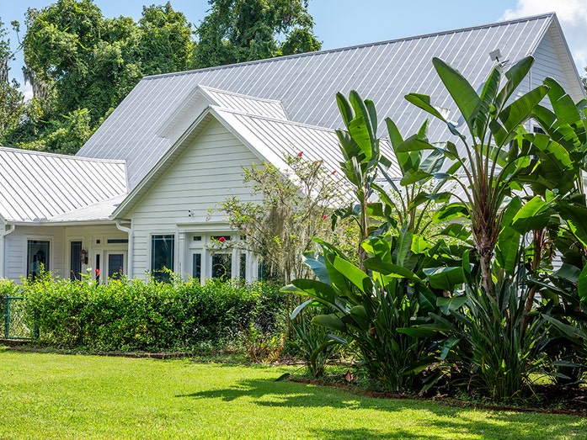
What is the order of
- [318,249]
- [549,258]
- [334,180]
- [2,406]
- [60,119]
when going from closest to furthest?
1. [2,406]
2. [549,258]
3. [318,249]
4. [334,180]
5. [60,119]

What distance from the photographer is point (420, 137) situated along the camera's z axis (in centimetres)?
1100

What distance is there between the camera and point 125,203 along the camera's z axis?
19.8 meters

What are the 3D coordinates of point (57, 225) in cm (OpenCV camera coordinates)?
(-635, 16, 2250)

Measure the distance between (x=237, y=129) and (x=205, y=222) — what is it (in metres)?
2.24

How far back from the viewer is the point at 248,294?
49.4 feet

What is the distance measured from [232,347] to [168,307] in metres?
1.38

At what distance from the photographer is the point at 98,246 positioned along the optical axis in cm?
2357

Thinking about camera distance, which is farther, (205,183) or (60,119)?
(60,119)

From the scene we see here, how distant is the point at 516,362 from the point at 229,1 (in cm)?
3856

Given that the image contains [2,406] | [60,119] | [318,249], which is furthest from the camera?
[60,119]

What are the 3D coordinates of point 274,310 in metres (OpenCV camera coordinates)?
(-0.34, 1.60, 14.99)

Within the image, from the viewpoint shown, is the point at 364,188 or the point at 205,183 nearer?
the point at 364,188

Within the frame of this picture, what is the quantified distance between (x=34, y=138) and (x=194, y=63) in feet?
32.3

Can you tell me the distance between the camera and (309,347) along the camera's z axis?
39.2ft

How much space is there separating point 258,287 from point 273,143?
422 cm

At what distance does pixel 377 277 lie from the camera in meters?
10.5

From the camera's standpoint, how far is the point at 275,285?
15.4m

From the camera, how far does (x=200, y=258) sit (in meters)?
19.3

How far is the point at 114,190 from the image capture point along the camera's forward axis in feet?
83.8

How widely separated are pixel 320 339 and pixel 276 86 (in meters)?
17.6

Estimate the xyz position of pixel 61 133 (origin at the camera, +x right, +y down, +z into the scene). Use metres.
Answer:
(-11.35, -4.24, 40.80)
